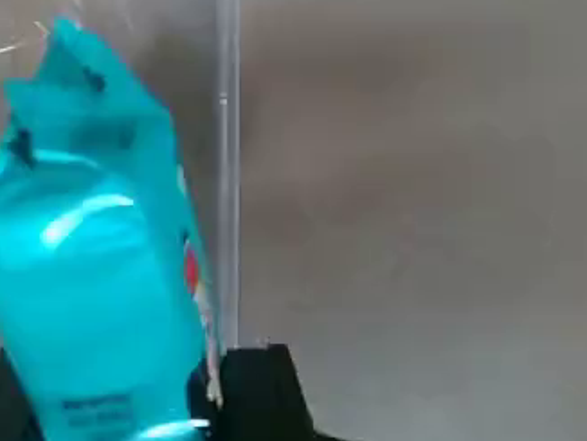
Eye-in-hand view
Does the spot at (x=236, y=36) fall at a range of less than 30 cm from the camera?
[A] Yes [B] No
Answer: A
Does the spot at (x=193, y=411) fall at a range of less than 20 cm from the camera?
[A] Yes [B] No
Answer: A
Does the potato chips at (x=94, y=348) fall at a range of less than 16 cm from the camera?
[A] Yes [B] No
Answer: A
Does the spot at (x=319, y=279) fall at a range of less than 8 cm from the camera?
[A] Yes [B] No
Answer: B
